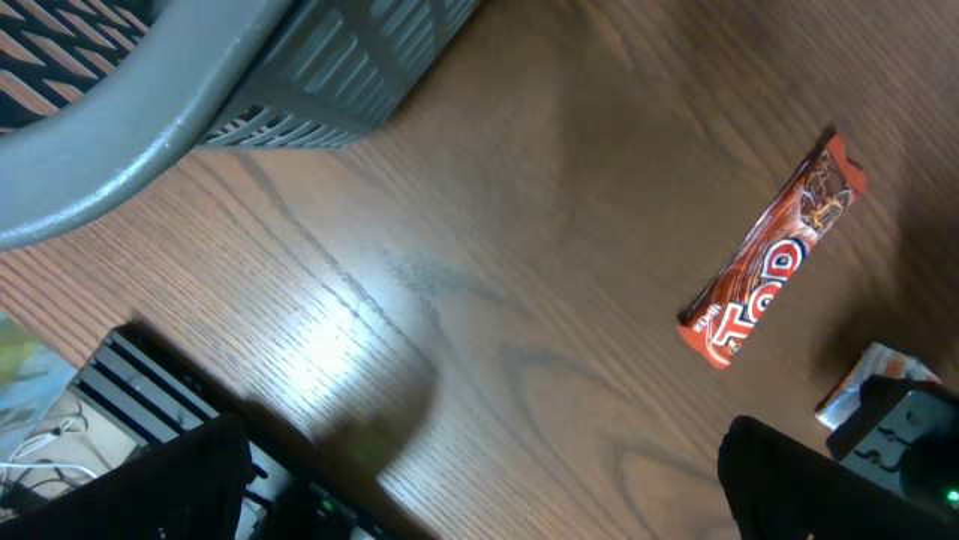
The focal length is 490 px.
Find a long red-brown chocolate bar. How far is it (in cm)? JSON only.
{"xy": [824, 186], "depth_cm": 35.1}
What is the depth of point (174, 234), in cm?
37.1
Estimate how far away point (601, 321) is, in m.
0.376
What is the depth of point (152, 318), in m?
0.379
